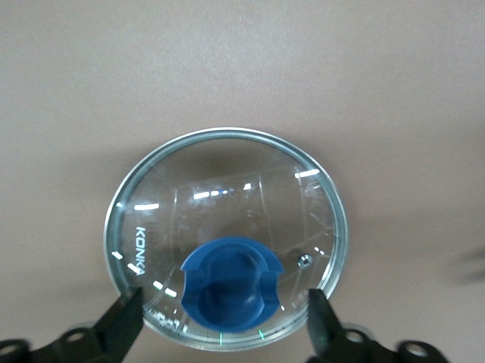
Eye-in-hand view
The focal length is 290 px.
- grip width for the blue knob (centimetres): 5.9
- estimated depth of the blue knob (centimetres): 18.9
